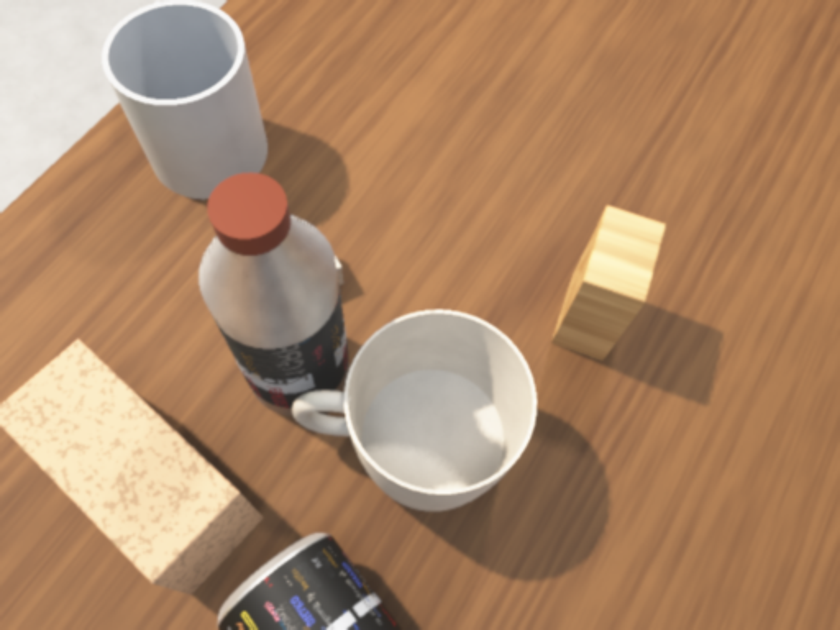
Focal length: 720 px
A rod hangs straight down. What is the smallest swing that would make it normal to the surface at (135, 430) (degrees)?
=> 0 degrees
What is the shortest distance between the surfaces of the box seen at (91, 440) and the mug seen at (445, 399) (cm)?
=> 4.6 cm
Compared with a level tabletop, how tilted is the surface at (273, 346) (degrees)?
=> 90 degrees
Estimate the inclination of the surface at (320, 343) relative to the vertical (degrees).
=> 0 degrees
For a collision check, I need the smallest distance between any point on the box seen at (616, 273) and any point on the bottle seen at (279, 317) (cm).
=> 12.4 cm
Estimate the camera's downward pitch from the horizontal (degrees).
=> 65 degrees
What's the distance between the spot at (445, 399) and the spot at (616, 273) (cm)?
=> 12.1 cm
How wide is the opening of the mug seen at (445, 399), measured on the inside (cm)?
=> 9.0 cm
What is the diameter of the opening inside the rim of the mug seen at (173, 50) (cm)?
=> 7.3 cm
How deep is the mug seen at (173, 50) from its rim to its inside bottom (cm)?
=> 8.8 cm
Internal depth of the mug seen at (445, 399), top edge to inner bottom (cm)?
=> 7.0 cm
